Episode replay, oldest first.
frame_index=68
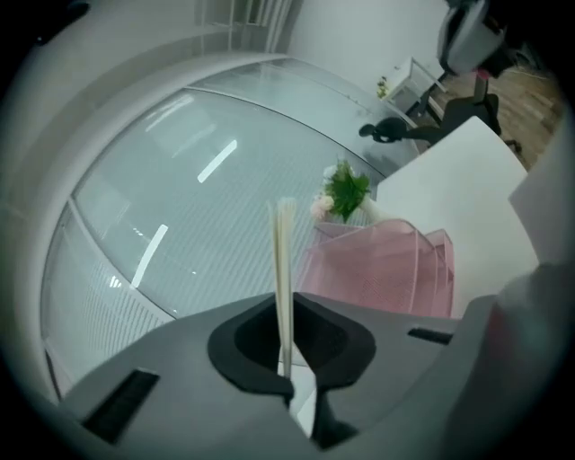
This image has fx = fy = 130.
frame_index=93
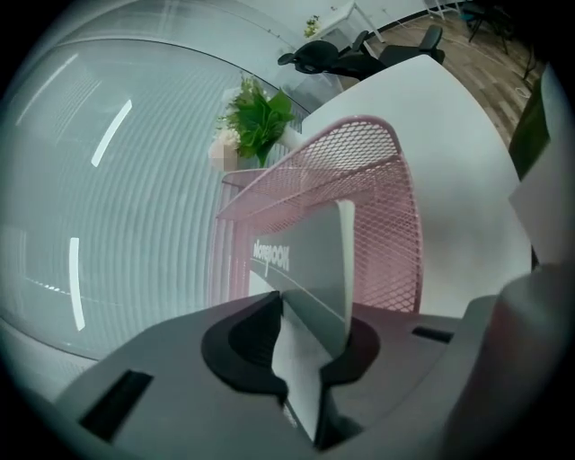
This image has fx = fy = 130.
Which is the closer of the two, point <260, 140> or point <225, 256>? Point <260, 140>.
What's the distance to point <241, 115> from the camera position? 240 mm.
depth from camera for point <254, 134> 223 mm.
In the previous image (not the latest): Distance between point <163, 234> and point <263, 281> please 379 mm.
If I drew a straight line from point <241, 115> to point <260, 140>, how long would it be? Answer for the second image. 91 mm.
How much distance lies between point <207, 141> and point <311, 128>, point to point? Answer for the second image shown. 447 mm.
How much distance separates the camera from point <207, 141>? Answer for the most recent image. 304 mm.
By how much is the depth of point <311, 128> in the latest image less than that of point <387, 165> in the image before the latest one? 324 mm.
